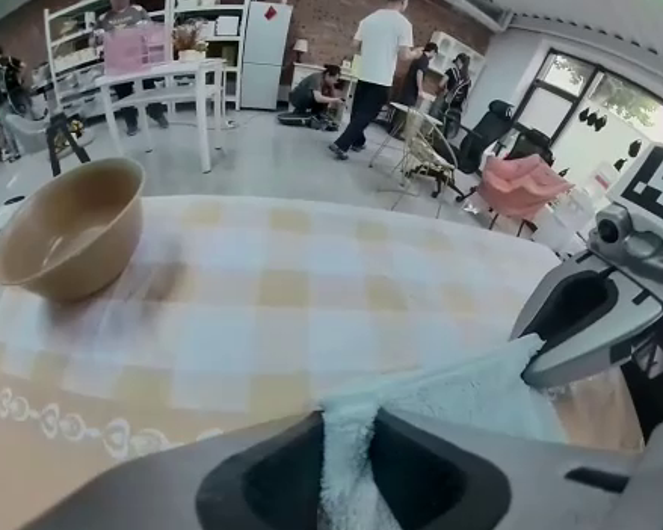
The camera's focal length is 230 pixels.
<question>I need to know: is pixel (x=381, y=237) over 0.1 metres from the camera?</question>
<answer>Yes</answer>
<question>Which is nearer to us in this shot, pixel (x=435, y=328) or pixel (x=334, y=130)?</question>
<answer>pixel (x=435, y=328)</answer>
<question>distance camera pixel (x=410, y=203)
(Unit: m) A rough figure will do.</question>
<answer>2.05</answer>
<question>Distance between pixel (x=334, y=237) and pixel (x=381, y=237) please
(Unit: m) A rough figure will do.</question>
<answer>0.05</answer>
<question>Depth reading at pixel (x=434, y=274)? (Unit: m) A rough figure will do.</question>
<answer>0.19</answer>
